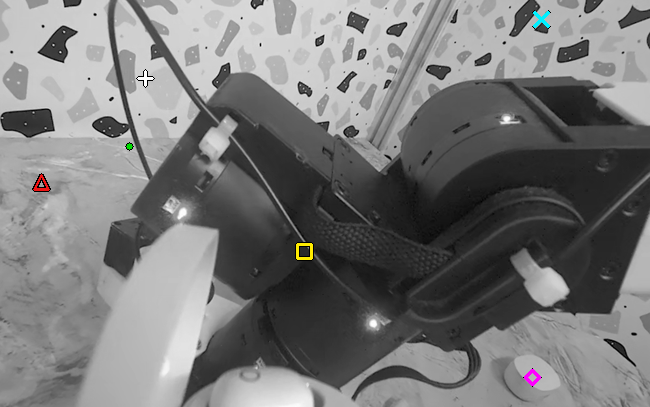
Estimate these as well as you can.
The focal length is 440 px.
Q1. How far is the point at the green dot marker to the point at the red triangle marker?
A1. Roughly 13.2cm.

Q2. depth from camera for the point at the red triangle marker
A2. That's 43.2cm.

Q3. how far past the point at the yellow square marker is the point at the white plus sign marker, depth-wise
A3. By about 40.3cm.

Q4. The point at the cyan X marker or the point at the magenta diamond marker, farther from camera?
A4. The point at the cyan X marker, it's more distant.

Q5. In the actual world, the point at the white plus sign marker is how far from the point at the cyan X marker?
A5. It comes to 64.0cm.

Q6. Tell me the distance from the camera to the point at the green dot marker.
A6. Estimated at 54.7cm.

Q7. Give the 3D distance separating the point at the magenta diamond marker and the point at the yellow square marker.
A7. Roughly 42.2cm in a straight line.

